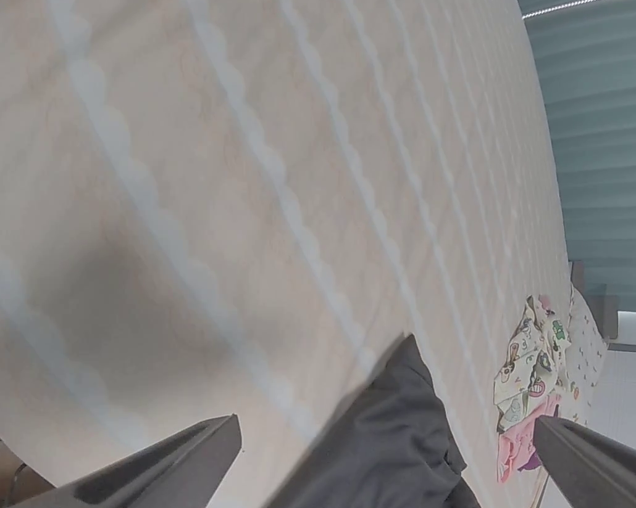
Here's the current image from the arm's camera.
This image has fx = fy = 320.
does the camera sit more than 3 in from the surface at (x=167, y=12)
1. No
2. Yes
2.

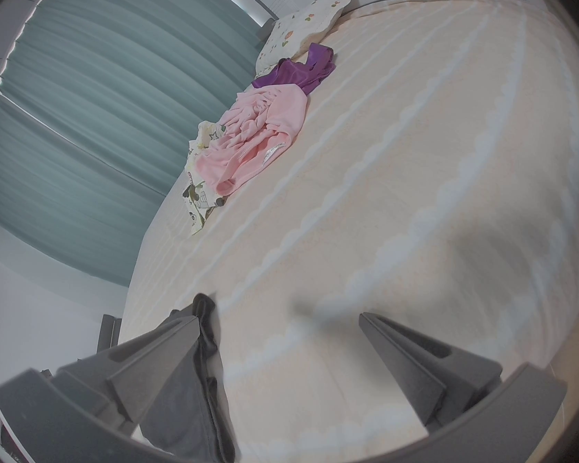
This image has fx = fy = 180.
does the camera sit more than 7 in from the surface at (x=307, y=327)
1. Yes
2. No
2.

